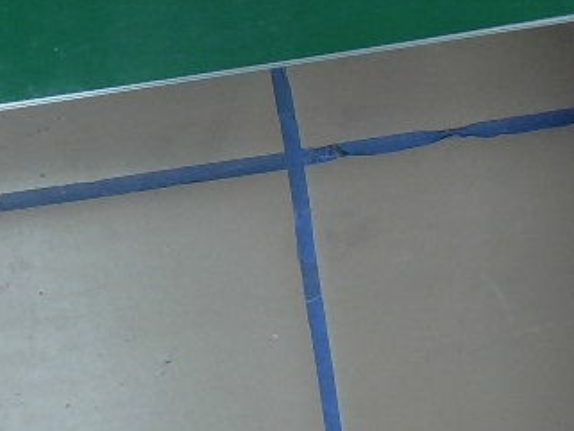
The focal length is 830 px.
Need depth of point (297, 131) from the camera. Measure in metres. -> I'd say 0.493 metres.
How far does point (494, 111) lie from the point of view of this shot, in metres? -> Its depth is about 0.489 metres.
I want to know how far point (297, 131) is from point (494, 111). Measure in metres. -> Looks like 0.116 metres.
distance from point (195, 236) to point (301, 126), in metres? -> Somewhere around 0.091 metres.
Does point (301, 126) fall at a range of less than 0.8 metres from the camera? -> Yep.
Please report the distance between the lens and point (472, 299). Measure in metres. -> The camera is 0.499 metres from point (472, 299).
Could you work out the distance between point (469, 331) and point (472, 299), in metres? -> It's about 0.020 metres.
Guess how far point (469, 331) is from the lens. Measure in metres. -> About 0.500 metres from the camera.
